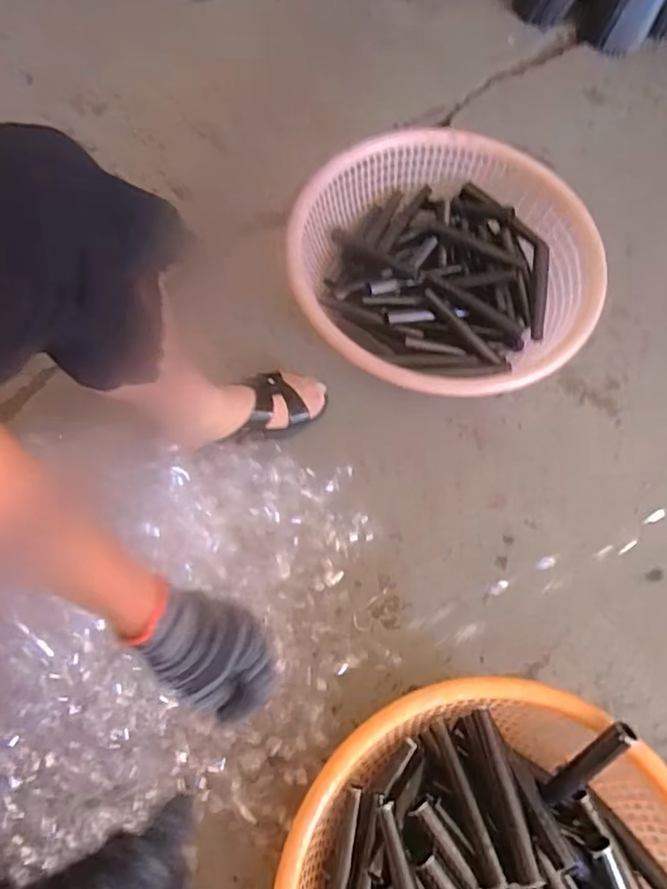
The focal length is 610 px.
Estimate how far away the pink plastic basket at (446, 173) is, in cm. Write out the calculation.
Endpoints: (285, 261), (606, 261)
Real size ≈ 44.9 cm
Size in pixels = 606 − 285 = 321 px
Distance from the camera = focal length × real size ÷ size in pixels = 610 × 44.9 ÷ 321 = 85.3 cm
